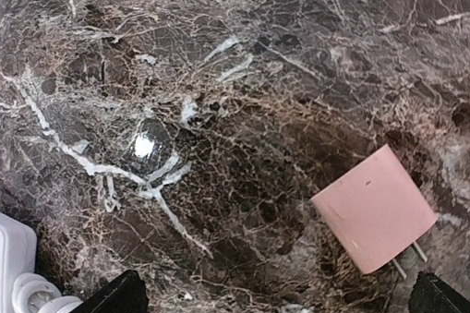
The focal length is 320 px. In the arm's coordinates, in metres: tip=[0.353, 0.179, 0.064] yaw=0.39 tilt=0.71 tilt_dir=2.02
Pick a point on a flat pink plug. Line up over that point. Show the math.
Flat pink plug: pixel (375, 207)
Spot straight below the gripper: (286, 268)
Gap right in the picture: about 0.038 m
Gap up in the picture: about 0.029 m
Picture right, in the arm's axes = (cos(yaw), sin(yaw)) = (cos(0.39), sin(0.39)) = (0.925, 0.380)
Picture up, in the arm's axes = (-sin(yaw), cos(yaw)) = (-0.380, 0.925)
Move = gap right * picture right + gap up * picture up = 0.038 * (0.925, 0.380) + 0.029 * (-0.380, 0.925) = (0.024, 0.041) m
Target = tip + move = (0.353, 0.179) + (0.024, 0.041) = (0.377, 0.220) m
Length of the move = sqrt(0.024^2 + 0.041^2) = 0.048 m
Already lined up (within 0.02 m)? 0.048 >= 0.02, so no
